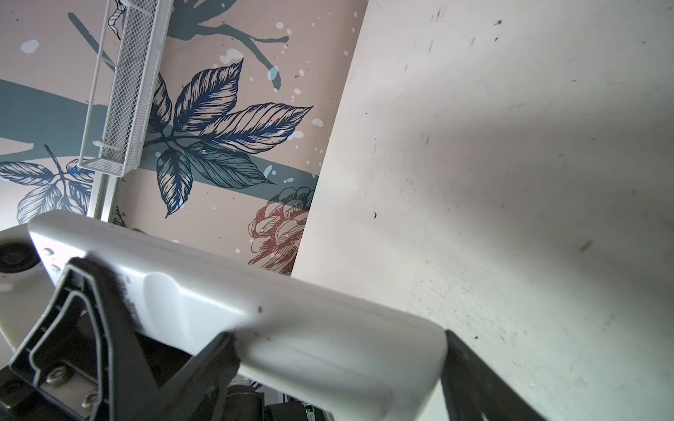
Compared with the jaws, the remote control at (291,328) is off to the left.
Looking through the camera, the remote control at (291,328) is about 8 centimetres away.
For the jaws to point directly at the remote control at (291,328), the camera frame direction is up.
